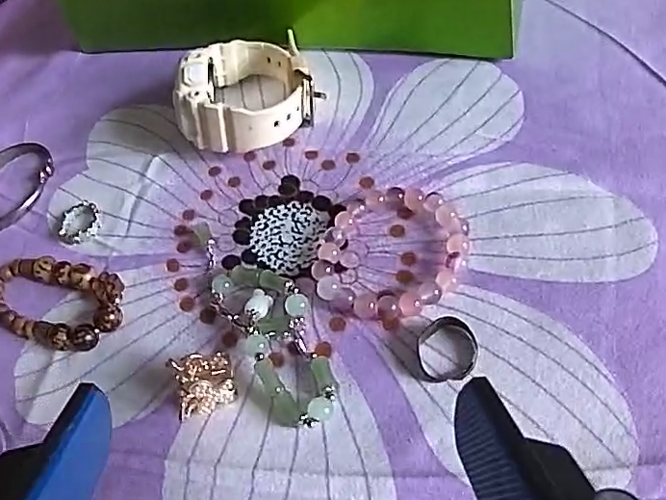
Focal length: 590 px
Question: For someone behind the camera facing the same way, is the cream watch on their left-hand side?
Answer: yes

Question: To slide the cream watch toward the centre of the photo, which side of it should I push, right or left?
Answer: left

